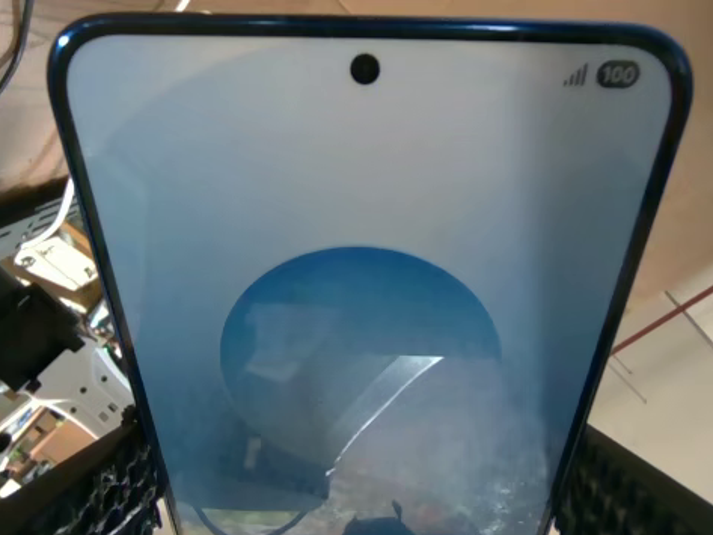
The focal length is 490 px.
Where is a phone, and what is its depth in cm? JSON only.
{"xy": [373, 183], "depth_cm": 6.6}
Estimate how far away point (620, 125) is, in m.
0.061
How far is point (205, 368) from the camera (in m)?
0.082
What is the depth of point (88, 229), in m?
0.070
